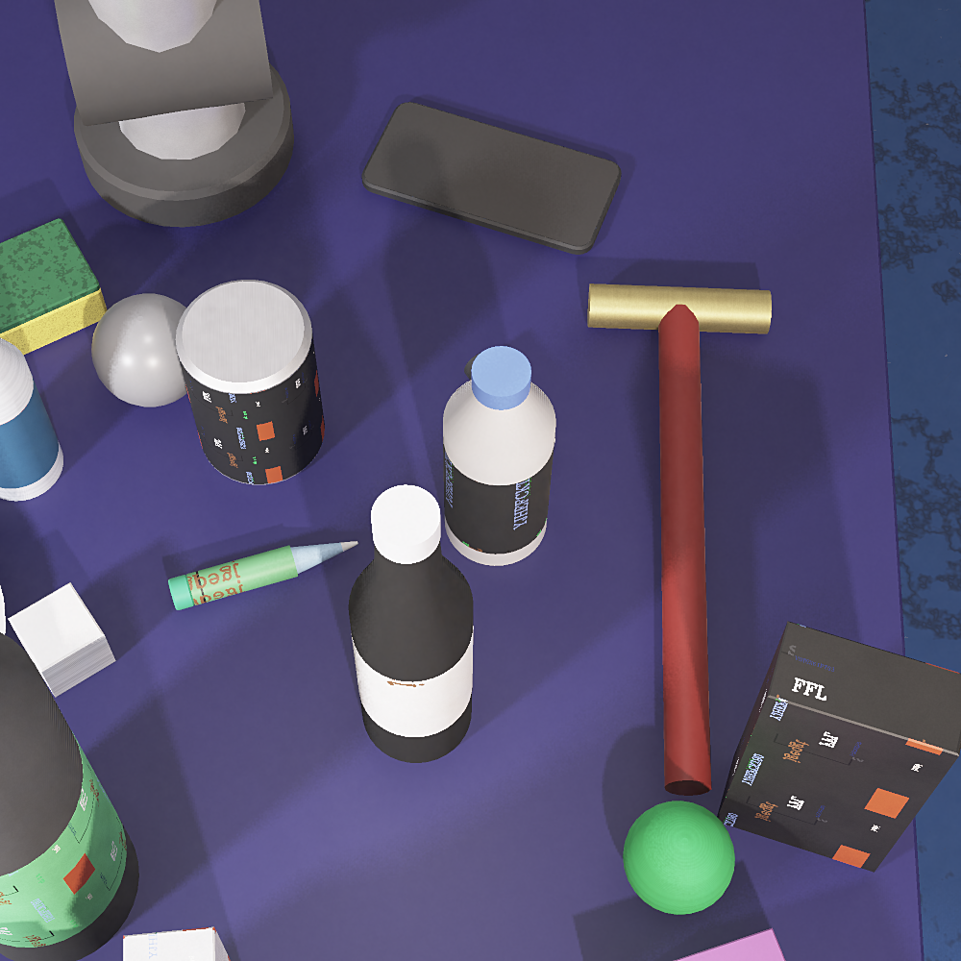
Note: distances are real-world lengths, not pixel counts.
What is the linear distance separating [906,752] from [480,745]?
257 mm

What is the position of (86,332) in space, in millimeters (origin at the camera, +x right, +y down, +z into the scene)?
(-243, -92, 1073)

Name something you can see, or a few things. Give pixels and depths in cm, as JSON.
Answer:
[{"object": "cube", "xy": [62, 639], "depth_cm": 93.3}, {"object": "ball", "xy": [140, 350], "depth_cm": 99.4}]

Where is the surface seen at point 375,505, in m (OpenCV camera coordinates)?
(-0.046, 0.011, 0.755)

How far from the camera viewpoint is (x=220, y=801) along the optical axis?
929 millimetres

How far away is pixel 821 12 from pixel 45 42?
1.751 ft

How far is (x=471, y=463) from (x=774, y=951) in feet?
0.941

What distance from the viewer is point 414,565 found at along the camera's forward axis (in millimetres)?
765

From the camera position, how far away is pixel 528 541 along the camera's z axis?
0.985 meters

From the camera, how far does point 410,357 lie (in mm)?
1067

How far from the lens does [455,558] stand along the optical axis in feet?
3.283

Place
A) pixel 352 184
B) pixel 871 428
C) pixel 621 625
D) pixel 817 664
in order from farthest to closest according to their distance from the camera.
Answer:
1. pixel 352 184
2. pixel 871 428
3. pixel 621 625
4. pixel 817 664

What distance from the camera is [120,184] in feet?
3.567

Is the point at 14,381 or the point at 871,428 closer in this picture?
the point at 14,381

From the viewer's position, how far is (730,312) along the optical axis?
105.7 centimetres

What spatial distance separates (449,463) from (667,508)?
14.3 cm

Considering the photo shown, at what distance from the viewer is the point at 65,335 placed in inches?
42.09

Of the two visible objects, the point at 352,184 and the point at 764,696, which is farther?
the point at 352,184
